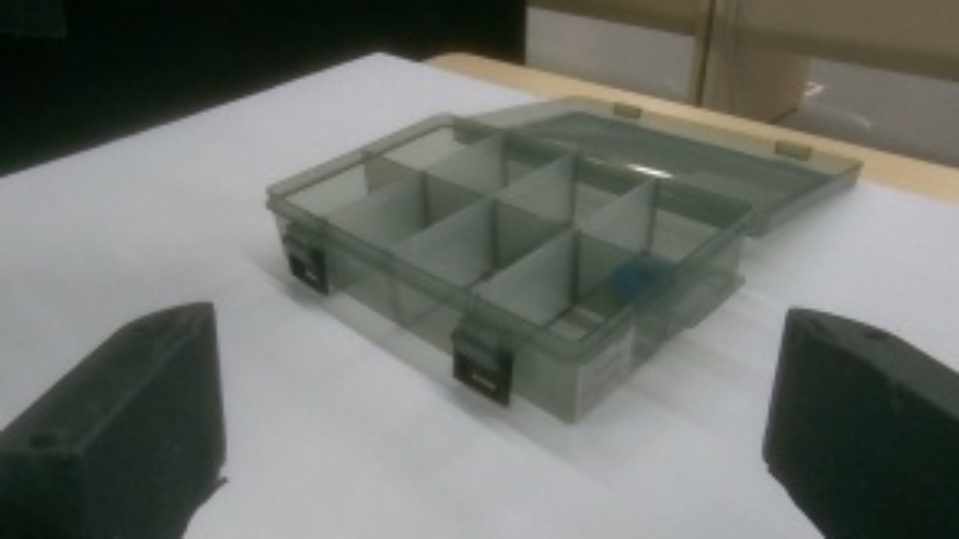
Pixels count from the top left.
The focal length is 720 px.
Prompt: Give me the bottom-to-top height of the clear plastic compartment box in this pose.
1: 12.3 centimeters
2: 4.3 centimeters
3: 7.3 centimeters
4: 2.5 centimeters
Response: 2

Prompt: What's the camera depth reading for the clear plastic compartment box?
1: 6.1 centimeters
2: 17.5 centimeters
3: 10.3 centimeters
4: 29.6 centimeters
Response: 4

